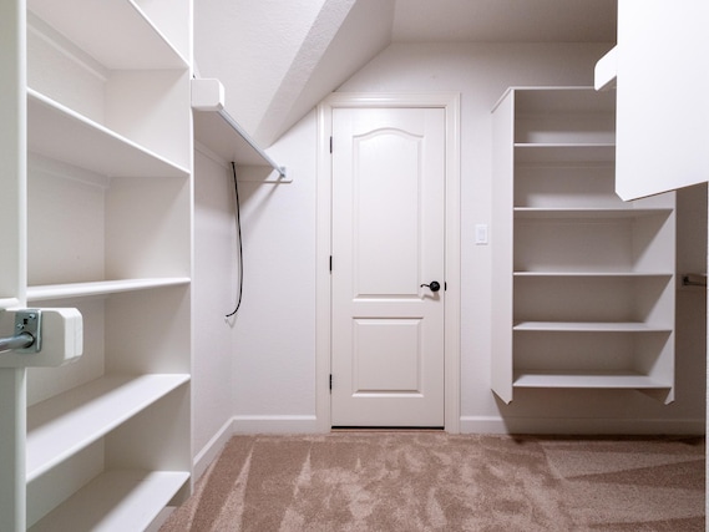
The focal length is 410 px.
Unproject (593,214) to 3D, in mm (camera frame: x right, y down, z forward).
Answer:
(1400, -299, 2320)

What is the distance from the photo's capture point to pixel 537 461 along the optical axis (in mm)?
2135

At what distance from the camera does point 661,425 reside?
2443 mm

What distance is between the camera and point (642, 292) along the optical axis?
236 centimetres

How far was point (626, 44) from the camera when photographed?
1033mm

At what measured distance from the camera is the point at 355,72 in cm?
254

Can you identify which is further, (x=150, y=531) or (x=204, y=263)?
(x=204, y=263)

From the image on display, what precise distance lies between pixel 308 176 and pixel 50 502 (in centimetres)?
194

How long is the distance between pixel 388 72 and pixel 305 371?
1.95 metres

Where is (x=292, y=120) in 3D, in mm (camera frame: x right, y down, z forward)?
(-379, -895, 2507)

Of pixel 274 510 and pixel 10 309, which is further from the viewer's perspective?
pixel 274 510

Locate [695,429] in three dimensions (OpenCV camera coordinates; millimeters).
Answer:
(2103, 1005, 2417)

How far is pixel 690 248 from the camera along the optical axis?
7.83 ft

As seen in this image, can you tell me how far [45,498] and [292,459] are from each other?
1277 mm

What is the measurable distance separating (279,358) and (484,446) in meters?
1.33

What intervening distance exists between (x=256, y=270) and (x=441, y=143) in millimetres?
1411

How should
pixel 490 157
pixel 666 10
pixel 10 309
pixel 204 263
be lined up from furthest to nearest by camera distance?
pixel 490 157 > pixel 204 263 > pixel 666 10 > pixel 10 309

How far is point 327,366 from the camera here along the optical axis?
8.40 feet

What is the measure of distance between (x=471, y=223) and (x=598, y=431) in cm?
151

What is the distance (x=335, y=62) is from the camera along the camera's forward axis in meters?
2.26

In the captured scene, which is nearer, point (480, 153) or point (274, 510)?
point (274, 510)

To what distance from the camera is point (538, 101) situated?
2.29 metres

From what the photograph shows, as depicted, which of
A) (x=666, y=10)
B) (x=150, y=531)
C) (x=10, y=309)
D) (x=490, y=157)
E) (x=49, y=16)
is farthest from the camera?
(x=490, y=157)
